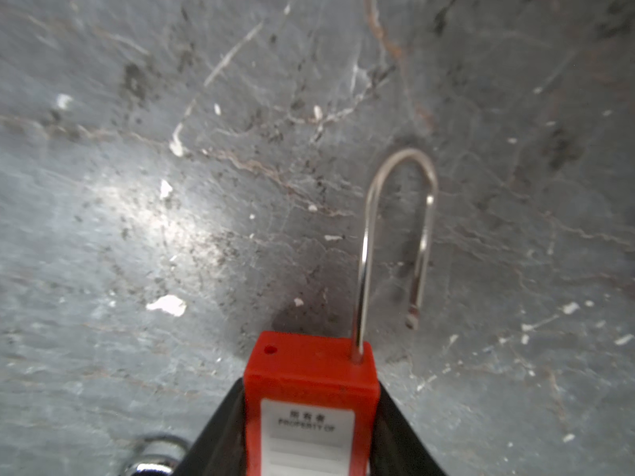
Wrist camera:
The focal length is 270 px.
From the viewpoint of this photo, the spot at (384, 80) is 74 millimeters away.
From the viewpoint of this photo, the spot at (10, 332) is 89 millimeters away.
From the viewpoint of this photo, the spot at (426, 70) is 74 millimeters away.
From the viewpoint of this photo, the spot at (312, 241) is 89 millimeters away.
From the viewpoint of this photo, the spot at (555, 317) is 113 millimeters away.
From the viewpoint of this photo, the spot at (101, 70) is 65 millimeters away.
